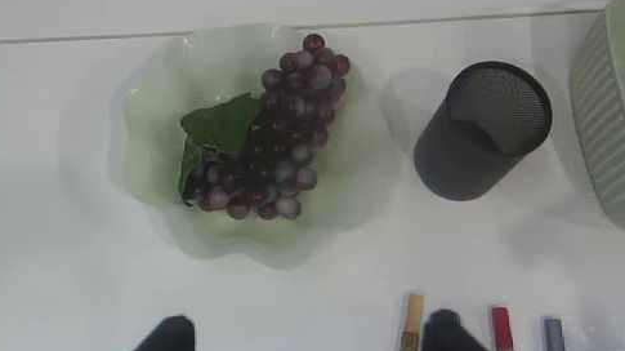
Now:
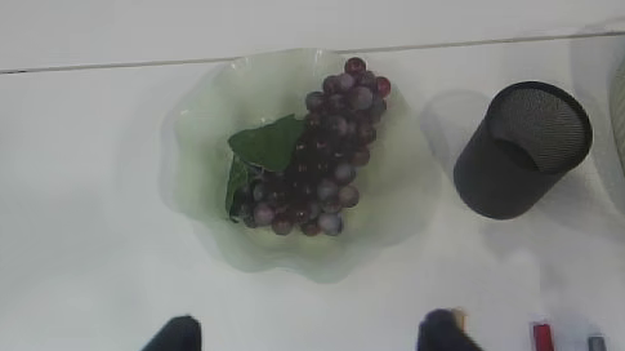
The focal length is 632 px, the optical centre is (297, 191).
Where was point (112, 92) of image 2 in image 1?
[57, 68]
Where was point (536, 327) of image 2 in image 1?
[494, 309]
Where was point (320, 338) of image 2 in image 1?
[277, 325]
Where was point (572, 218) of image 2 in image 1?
[531, 200]
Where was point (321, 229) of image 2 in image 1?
[279, 212]
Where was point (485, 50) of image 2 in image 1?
[446, 28]
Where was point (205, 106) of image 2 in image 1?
[156, 84]
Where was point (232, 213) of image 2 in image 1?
[185, 196]
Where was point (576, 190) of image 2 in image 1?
[535, 170]
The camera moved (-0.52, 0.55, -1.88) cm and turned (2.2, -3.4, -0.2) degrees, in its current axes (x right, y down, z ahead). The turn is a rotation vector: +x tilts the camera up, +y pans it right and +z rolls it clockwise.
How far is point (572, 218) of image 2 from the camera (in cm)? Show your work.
Match in image 1: (531, 200)
Lens distortion: small
Corrected for the turn = (531, 200) rotated by (-2.2, 3.4, 0.2) degrees = (575, 226)
Parallax in y = 226 - 218 = 8 px, too small to triangulate
Estimated depth: about 58.3 cm
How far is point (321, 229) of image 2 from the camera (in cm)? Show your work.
Match in image 1: (279, 212)
Lens distortion: small
Corrected for the turn = (279, 212) rotated by (-2.2, 3.4, 0.2) degrees = (316, 236)
Parallax in y = 236 - 229 = 7 px, too small to triangulate
Estimated depth: about 54.3 cm
